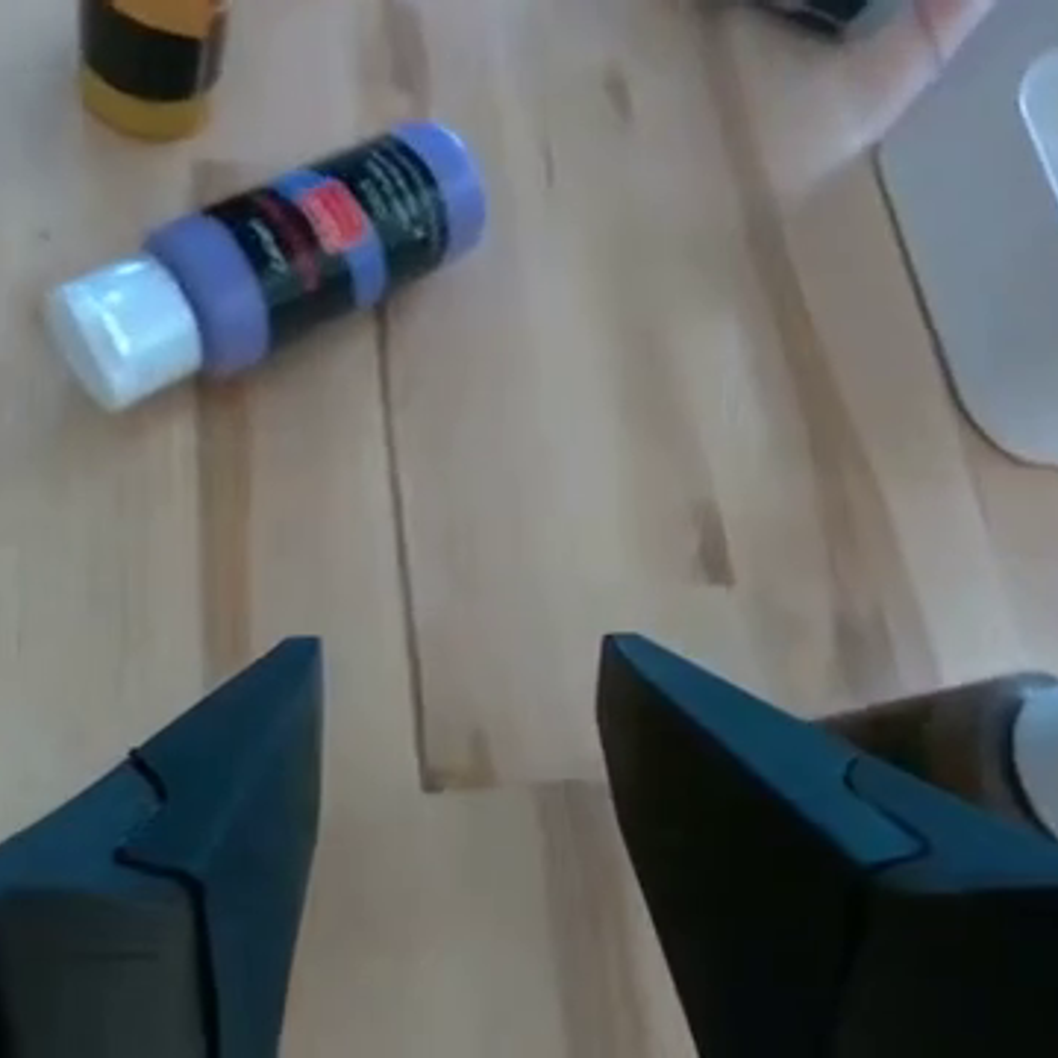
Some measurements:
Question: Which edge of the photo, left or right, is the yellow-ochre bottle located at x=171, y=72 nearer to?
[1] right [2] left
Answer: 2

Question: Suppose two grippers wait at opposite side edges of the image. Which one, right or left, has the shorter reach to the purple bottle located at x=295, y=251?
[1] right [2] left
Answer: 2

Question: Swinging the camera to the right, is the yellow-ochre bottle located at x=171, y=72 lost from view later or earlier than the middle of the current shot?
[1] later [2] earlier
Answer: 2

